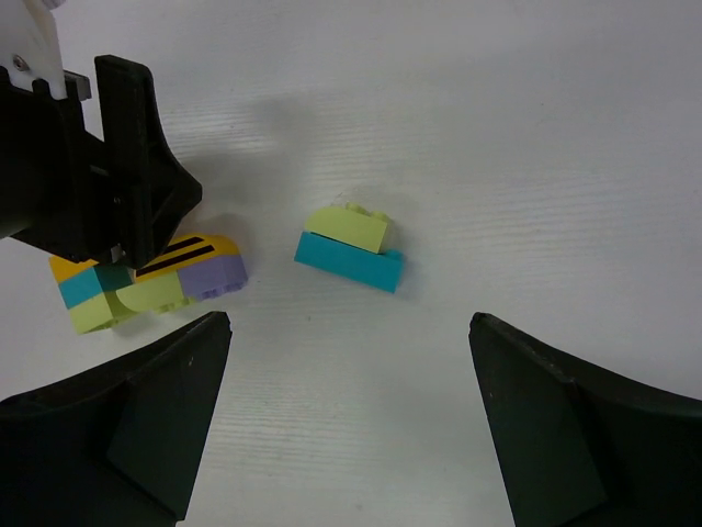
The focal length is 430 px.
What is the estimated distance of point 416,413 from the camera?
0.277 m

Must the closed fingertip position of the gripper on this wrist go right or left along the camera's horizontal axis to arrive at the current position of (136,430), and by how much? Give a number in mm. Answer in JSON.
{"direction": "left", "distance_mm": 44}

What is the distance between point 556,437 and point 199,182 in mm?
278

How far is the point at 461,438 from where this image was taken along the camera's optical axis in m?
0.272

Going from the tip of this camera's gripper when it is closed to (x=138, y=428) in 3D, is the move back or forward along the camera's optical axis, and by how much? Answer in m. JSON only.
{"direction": "back", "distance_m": 0.060}

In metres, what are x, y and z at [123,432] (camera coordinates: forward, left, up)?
(0.083, 0.044, -0.033)

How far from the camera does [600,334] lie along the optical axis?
0.255 meters

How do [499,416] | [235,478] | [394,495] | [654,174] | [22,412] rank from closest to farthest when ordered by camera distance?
1. [22,412]
2. [499,416]
3. [654,174]
4. [394,495]
5. [235,478]

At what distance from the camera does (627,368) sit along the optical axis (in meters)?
0.252

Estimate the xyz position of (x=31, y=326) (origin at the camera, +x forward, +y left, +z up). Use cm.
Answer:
(33.3, 24.6, -5.1)

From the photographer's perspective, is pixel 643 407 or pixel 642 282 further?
pixel 642 282

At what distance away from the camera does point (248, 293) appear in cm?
29.8

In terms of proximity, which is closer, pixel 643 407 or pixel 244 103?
pixel 643 407

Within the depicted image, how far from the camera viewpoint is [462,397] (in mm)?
271

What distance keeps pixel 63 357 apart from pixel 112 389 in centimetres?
30.4

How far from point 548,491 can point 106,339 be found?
1.051 ft

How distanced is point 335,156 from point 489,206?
0.104m

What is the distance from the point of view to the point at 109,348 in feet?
1.050

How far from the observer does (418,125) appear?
0.273 m

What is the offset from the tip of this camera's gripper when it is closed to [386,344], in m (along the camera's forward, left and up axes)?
(0.131, -0.025, -0.033)

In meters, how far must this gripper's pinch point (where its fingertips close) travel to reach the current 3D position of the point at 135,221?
0.128

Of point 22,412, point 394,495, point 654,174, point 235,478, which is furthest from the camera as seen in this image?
point 235,478

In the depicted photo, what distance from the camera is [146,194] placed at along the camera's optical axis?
207 millimetres

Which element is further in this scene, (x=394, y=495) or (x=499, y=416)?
(x=394, y=495)

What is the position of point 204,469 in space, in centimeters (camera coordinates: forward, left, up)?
(30.7, 10.2, -14.8)

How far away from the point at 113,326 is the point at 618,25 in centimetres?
38.7

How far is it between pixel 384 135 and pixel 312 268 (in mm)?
98
